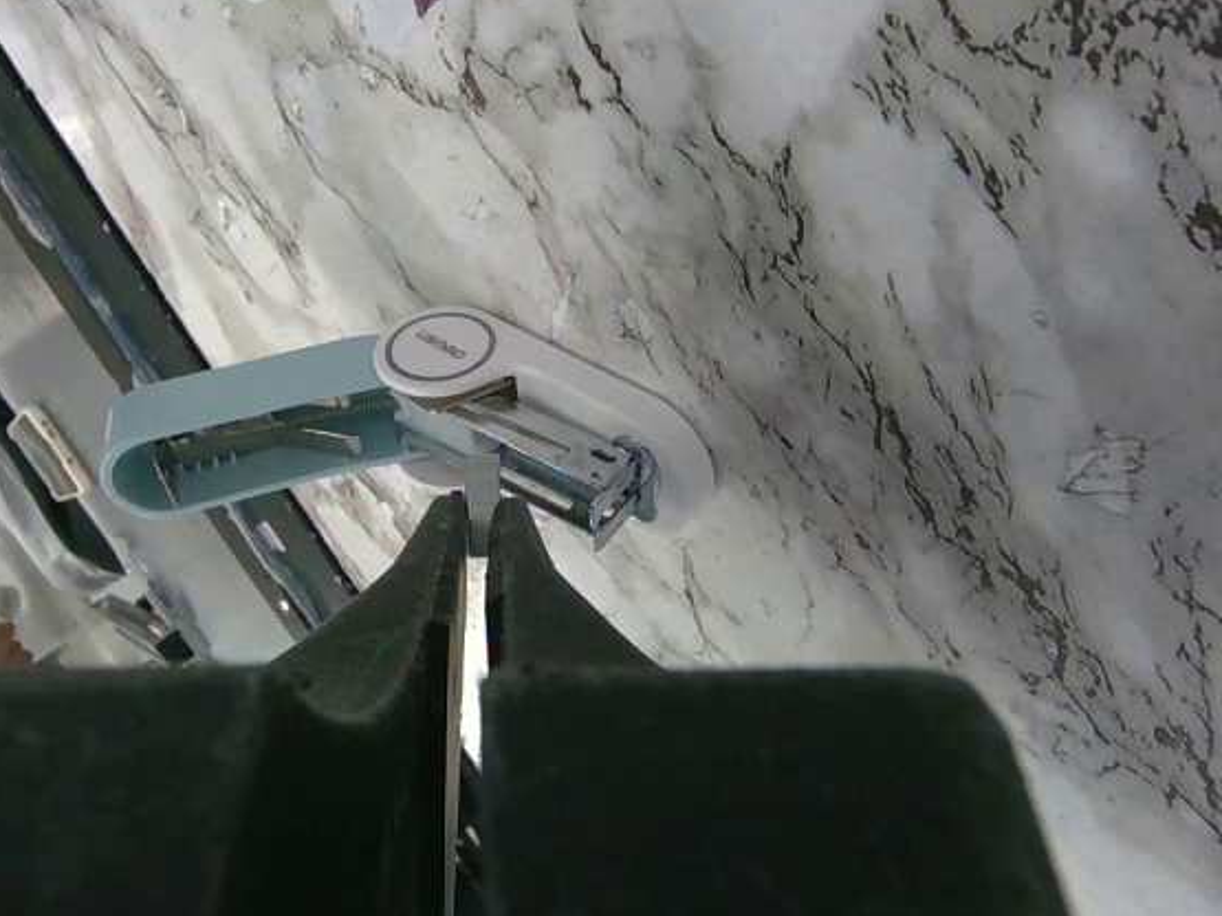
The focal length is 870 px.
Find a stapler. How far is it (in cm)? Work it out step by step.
Pixel: (456, 397)
Endpoints: (125, 397), (700, 442)
Apparent span = sqrt((700 - 125)^2 + (442 - 397)^2) = 577 px
Actual span ≈ 9.8 cm
Distance from the camera = focal length * actual span / apparent span = 870 * 9.8 / 577 = 14.8 cm
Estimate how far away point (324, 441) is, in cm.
15.9
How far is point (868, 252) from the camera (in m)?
0.106
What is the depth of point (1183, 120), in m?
0.077
